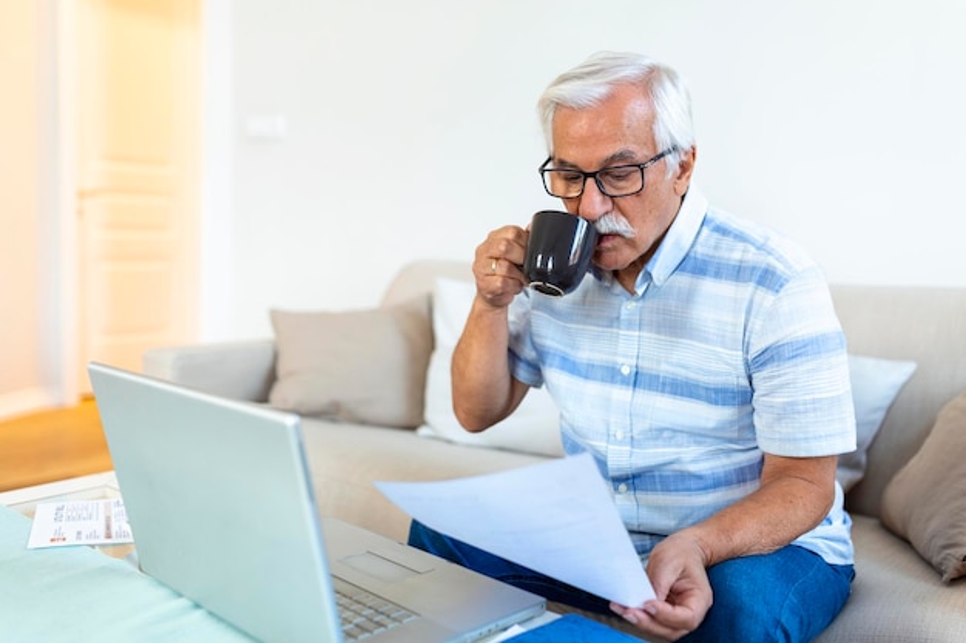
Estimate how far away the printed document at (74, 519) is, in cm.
124.3
